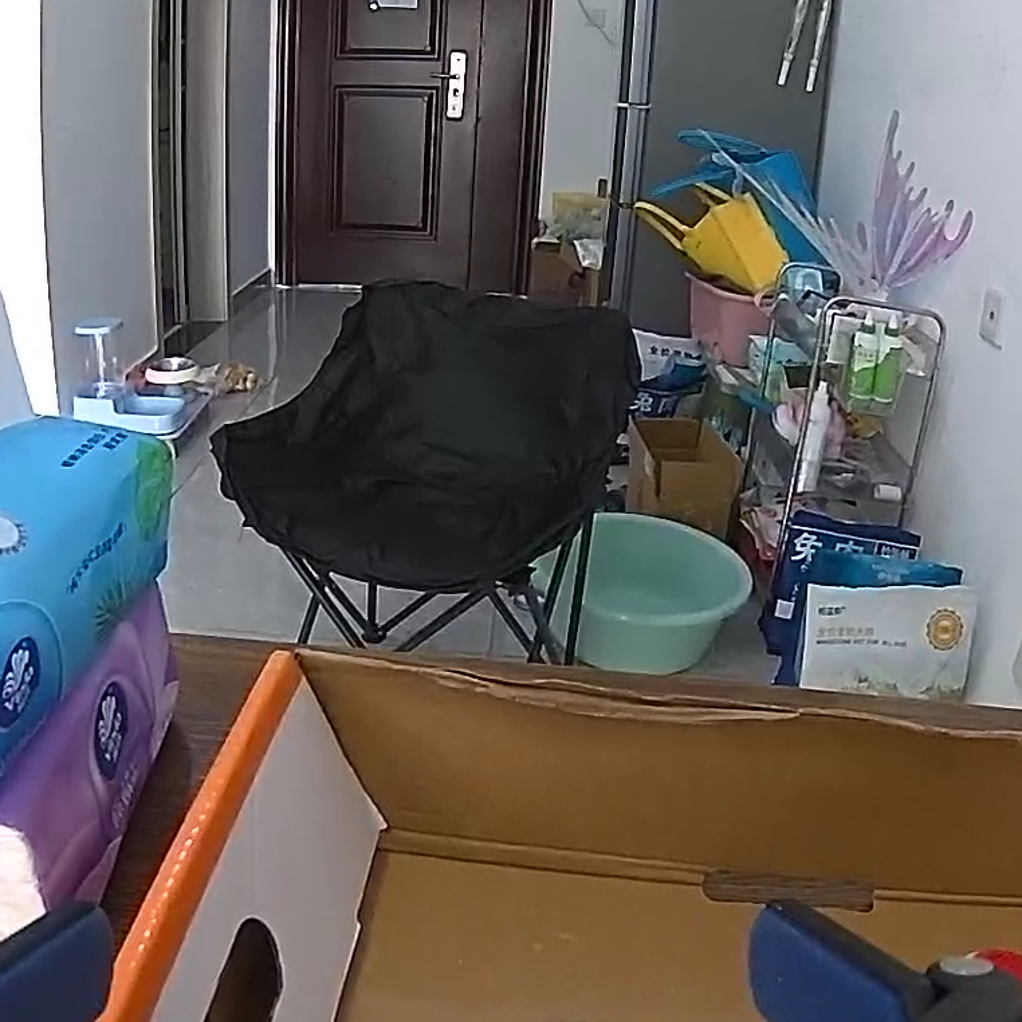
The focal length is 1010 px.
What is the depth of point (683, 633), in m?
1.643
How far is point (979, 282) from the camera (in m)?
1.467
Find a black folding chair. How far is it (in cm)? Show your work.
Pixel: (440, 440)
Edges: (211, 437), (605, 500)
Span in pixels = sqrt((605 - 211)**2 + (500 - 437)**2) = 399 px
Physical span ~ 54.0 cm
Depth = focal length * physical span / span in pixels = 1010 * 54.0 / 399 = 136.7 cm
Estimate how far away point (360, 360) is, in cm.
151.3
